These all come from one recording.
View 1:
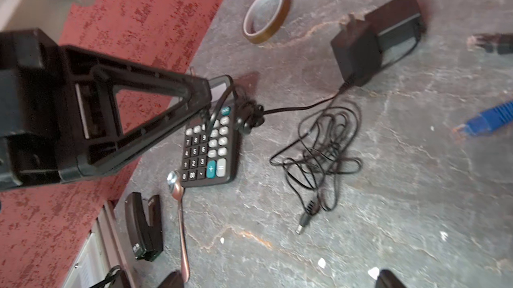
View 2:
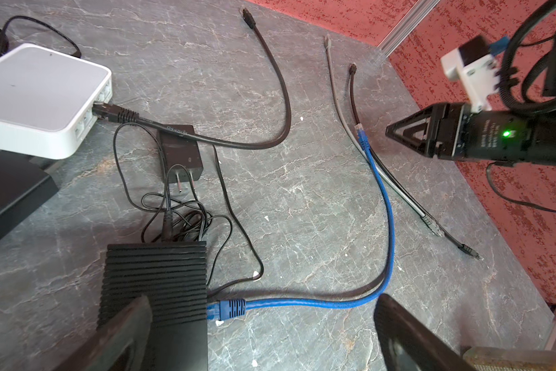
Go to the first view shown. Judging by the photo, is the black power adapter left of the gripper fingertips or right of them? Right.
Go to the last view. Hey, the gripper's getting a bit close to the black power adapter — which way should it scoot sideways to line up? Left.
